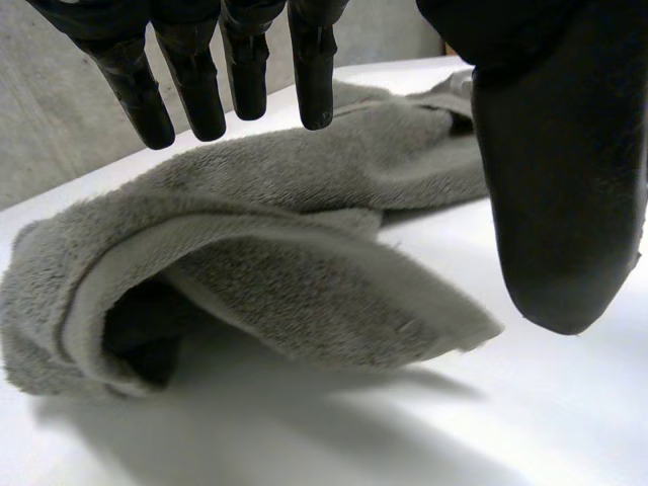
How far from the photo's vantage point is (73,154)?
0.62m

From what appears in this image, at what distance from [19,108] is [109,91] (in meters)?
0.13

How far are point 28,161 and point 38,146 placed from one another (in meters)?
0.03

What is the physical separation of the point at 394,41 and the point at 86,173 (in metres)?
0.91

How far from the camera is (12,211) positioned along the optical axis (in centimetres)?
56.0

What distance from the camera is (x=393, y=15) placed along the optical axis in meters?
1.11

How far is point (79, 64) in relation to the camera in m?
0.60

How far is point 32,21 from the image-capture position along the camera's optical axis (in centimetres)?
55.1

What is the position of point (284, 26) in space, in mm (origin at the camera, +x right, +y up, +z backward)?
(-88, 475, -853)

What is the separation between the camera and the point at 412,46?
121.3 centimetres

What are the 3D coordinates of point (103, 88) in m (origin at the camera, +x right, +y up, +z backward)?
(-0.355, 0.253, -0.632)

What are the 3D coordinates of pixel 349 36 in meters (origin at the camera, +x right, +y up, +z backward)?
(0.063, 0.534, -1.008)

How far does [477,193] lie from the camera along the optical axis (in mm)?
335

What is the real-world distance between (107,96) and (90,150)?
0.299 ft

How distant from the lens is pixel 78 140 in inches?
24.50

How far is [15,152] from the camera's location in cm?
56.8
